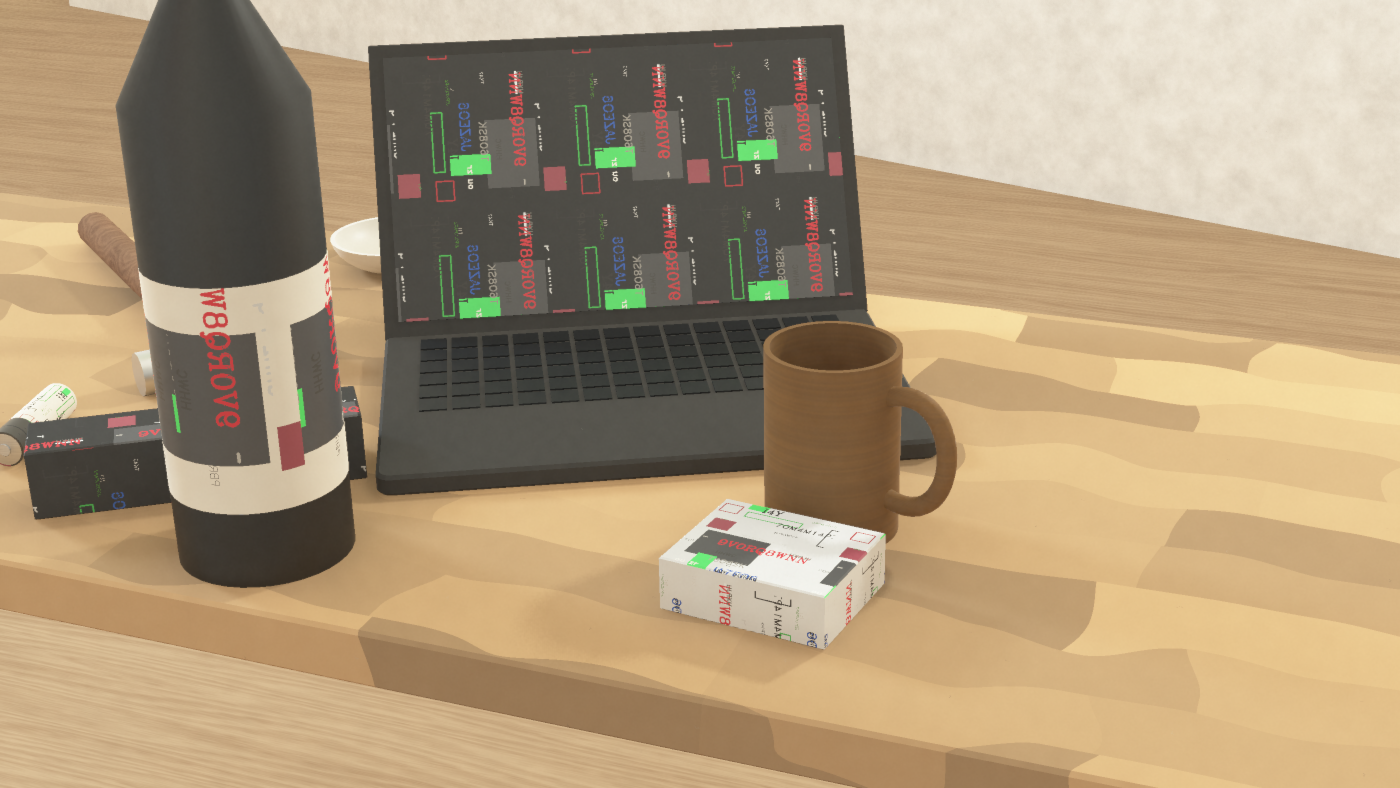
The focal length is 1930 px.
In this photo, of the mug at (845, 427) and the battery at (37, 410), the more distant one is the battery.
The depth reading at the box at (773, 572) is 0.9 m.
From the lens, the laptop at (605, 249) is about 1.2 m away.
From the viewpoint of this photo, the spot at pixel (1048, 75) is 4.0 m away.
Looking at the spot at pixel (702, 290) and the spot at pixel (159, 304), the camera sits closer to the spot at pixel (159, 304).
